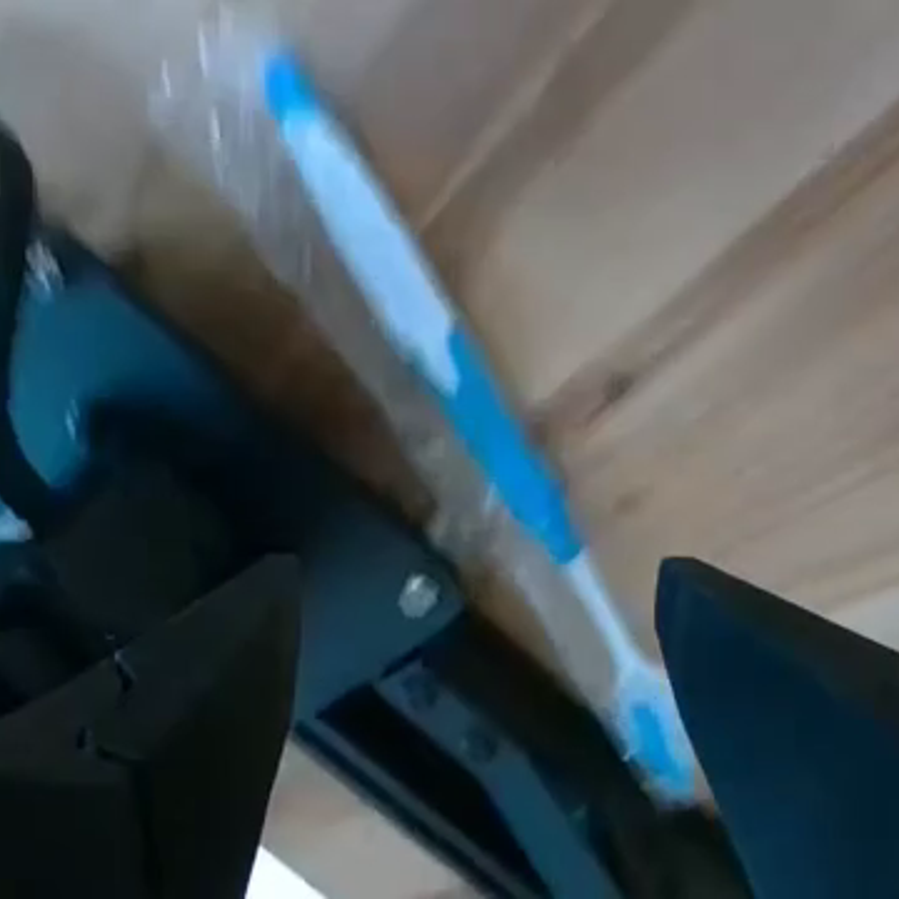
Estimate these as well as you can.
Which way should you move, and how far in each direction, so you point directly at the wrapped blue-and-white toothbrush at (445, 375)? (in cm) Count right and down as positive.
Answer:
[-0.1, -1.5]
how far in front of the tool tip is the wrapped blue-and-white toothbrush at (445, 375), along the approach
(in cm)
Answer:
6.2
